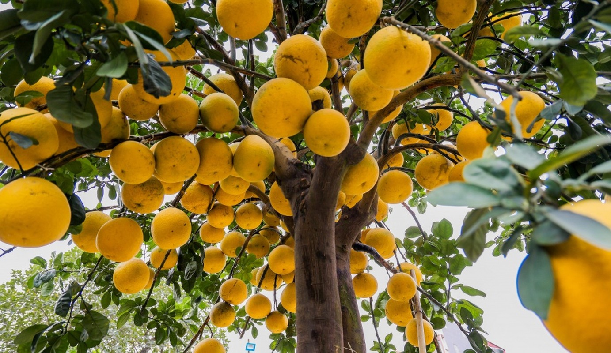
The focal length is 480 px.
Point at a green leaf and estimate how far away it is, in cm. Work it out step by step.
Location: (536, 281)
Endpoints: (535, 245), (541, 319)
Apparent size = sqrt((541 - 535)^2 + (319 - 245)^2) = 74 px
Real size ≈ 7.5 cm
Distance = focal length * real size / apparent size = 480 * 7.5 / 74 = 48.6 cm
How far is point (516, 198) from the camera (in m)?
0.464
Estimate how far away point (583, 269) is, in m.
0.487
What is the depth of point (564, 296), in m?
0.496
